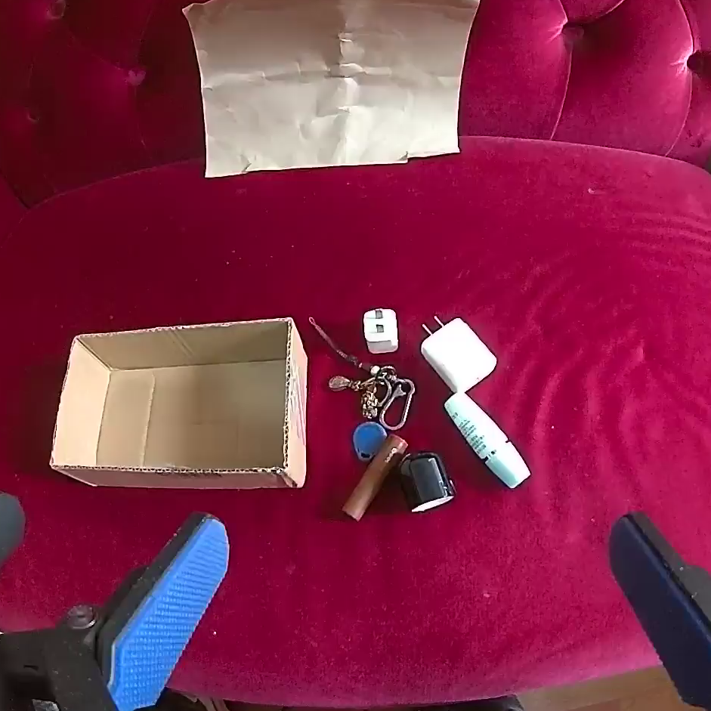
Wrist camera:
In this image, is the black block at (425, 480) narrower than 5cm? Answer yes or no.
Yes
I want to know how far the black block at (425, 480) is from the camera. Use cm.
32.8cm
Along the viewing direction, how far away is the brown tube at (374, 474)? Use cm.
34.8cm
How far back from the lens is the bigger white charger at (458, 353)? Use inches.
14.7in
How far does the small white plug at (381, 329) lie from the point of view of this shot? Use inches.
14.7in
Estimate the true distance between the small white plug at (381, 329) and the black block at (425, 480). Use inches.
5.0in
